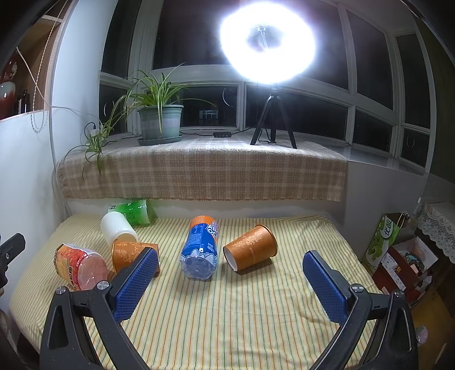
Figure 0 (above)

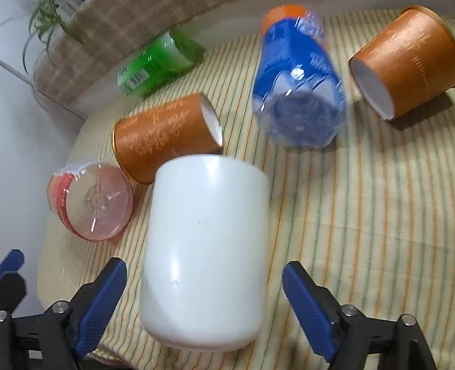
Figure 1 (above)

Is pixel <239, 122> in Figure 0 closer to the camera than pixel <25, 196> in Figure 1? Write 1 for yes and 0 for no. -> 0
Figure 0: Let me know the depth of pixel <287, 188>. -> Roughly 453 millimeters
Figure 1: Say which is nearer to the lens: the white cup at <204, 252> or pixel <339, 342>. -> Pixel <339, 342>
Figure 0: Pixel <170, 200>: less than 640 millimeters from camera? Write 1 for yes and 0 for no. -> 1
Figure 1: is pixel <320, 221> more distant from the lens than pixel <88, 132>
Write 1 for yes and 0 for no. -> 0
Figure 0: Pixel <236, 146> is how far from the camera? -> Roughly 442 millimeters
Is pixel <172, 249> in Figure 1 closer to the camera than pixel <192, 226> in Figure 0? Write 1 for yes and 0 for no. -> 1
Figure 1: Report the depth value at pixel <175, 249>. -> Roughly 105 millimeters
